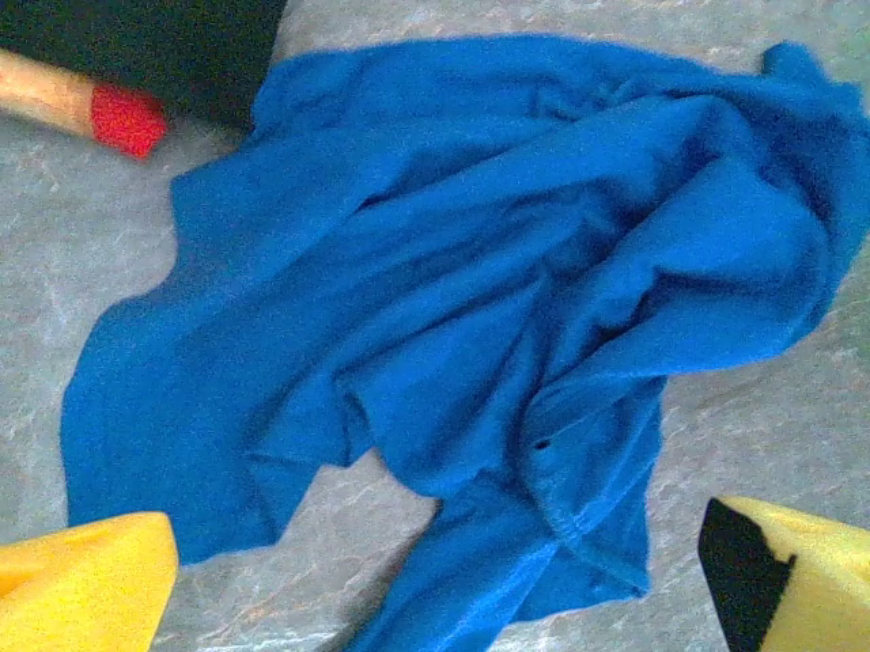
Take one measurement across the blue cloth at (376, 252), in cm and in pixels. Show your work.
True size ≈ 28.3 cm
Edge pixels: (213, 163), (660, 407)
Apparent size = √((660 − 213)² + (407 − 163)²) = 509 px
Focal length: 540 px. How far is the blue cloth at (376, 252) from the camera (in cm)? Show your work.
Distance = focal length × true size ÷ apparent size = 540 × 28.3 ÷ 509 = 30.0 cm
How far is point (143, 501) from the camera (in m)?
0.252
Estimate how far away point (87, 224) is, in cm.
25.8
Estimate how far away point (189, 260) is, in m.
0.267
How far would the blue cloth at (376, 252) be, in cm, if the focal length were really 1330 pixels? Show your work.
Distance = focal length × true size ÷ apparent size = 1330 × 28.3 ÷ 509 = 73.9 cm
